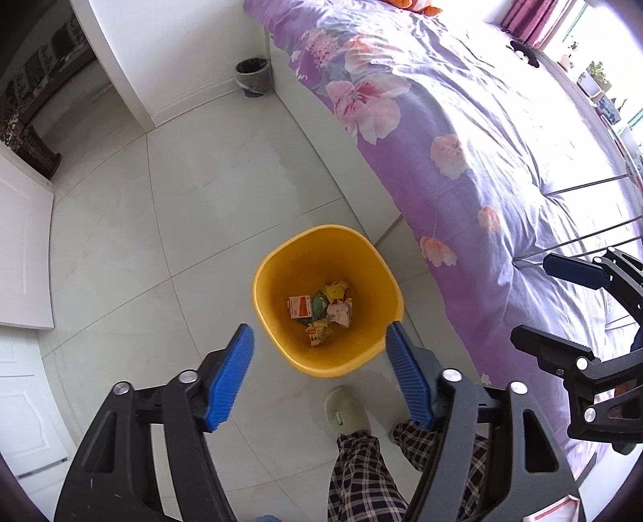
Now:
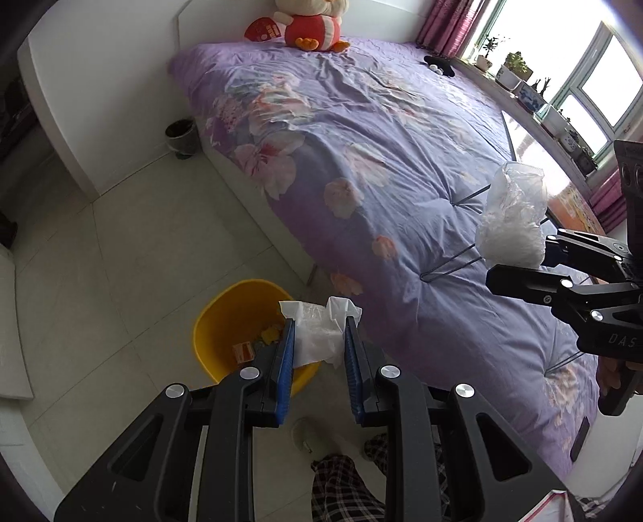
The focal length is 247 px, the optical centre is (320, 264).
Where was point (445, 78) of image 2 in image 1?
[531, 68]
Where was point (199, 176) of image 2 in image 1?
[269, 115]
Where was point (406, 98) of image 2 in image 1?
[499, 76]
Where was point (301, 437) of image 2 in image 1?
[334, 407]
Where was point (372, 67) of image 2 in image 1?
[465, 38]
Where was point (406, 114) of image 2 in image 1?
[501, 92]
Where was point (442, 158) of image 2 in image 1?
[534, 145]
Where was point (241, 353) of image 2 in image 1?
[297, 308]
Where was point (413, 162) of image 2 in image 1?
[512, 140]
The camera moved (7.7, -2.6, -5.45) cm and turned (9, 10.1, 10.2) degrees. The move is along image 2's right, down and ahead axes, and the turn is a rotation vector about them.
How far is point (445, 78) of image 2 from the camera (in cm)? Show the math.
In image 1: (531, 68)
Lens distortion: too large to triangulate
Depth by eye ≈ 109.0 cm
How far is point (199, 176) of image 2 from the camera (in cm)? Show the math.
In image 1: (269, 115)
Lens distortion: too large to triangulate
Depth by eye ≈ 97.8 cm
